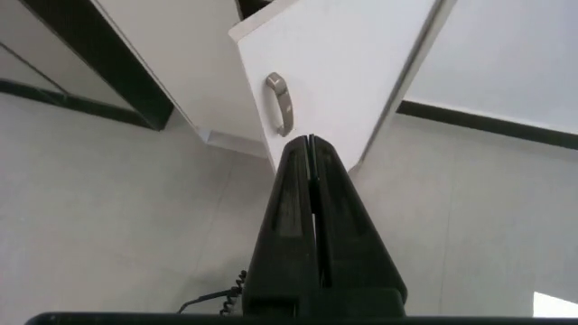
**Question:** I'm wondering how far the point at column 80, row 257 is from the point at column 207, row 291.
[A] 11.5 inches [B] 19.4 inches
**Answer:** B

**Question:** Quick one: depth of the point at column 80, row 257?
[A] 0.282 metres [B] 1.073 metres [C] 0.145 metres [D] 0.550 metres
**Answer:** B

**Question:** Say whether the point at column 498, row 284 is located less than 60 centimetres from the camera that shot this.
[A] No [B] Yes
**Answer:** A

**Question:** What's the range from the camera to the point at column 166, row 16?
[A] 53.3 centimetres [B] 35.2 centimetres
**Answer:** A

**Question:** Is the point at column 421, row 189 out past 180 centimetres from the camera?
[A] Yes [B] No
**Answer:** B

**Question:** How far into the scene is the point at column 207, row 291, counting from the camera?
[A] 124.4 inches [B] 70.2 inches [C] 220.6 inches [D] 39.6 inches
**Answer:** D

